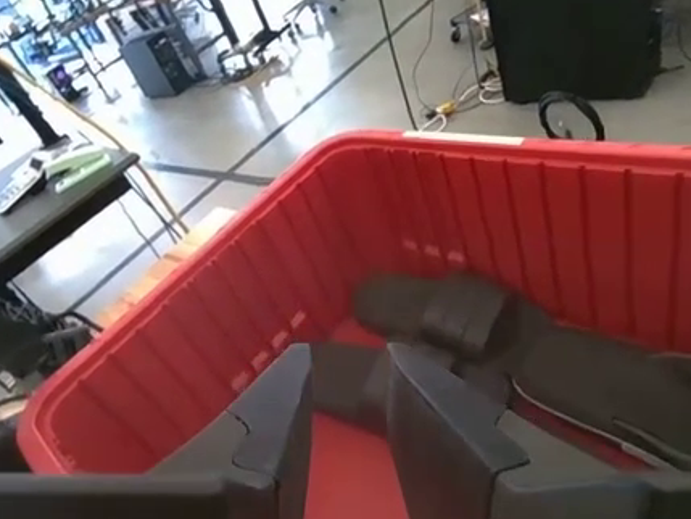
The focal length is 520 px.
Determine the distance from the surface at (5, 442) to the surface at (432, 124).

approx 255.4cm

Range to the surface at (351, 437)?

49.6cm or so.

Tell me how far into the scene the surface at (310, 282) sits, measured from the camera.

Its depth is about 57.3cm.

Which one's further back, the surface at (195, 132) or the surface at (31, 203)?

The more distant is the surface at (195, 132).

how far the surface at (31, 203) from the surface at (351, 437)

They're about 84.3cm apart.

